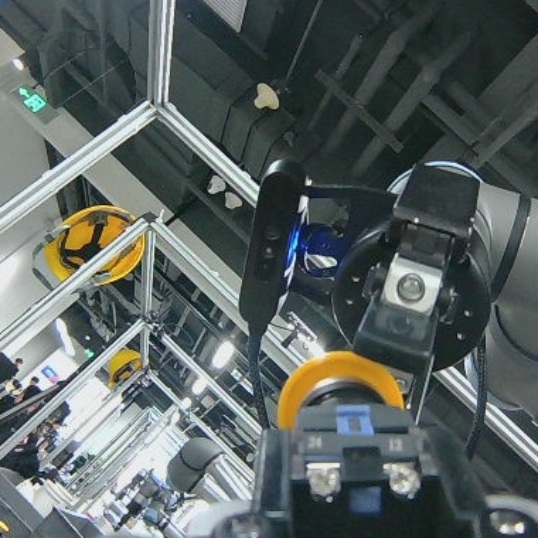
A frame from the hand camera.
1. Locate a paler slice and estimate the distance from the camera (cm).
I don't see the paler slice anywhere in the frame.
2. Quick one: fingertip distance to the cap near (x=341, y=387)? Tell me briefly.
It's 3.3 cm.
